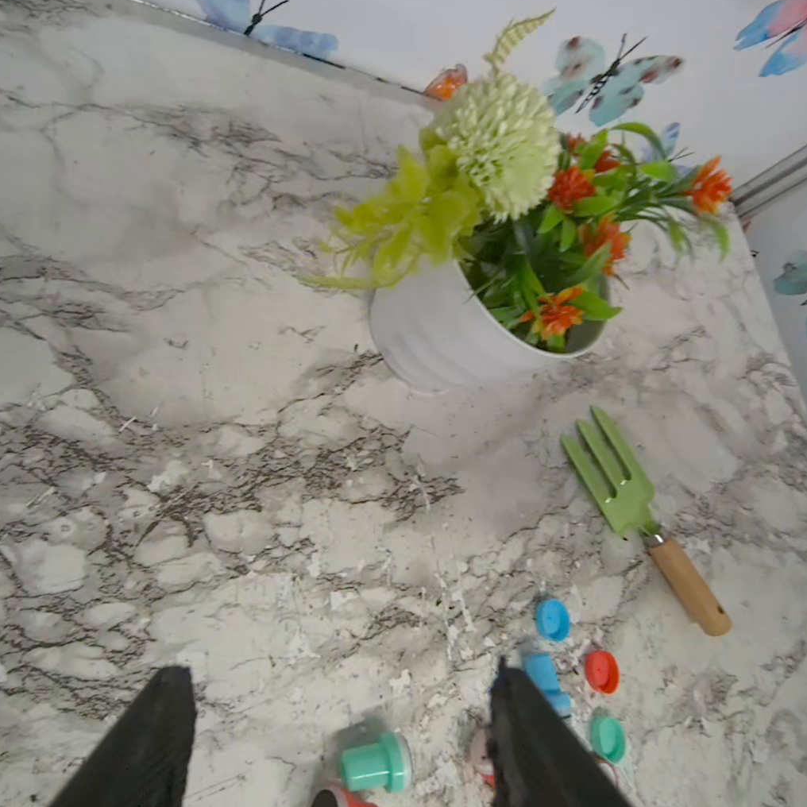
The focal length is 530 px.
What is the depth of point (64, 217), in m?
0.309
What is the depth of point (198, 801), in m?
0.258
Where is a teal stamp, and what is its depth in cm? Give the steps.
Location: (373, 761)
Edge pixels: (339, 761), (410, 761)
Apparent size = 410 − 339 = 71 px
Real size ≈ 3.7 cm
Depth = focal length × real size / apparent size = 530 × 3.7 / 71 = 27.6 cm
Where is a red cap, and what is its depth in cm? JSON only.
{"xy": [602, 672], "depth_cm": 39.0}
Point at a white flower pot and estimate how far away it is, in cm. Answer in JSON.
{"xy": [441, 337], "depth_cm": 31.0}
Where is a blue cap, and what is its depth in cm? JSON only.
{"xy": [552, 619], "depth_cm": 38.2}
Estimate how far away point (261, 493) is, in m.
0.315
